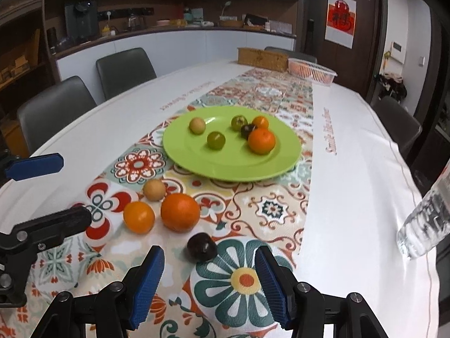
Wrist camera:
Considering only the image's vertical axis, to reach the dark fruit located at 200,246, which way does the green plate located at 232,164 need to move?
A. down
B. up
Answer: A
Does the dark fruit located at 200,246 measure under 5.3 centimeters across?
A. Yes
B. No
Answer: A
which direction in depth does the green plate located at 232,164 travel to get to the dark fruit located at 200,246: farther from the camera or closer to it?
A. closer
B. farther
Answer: A
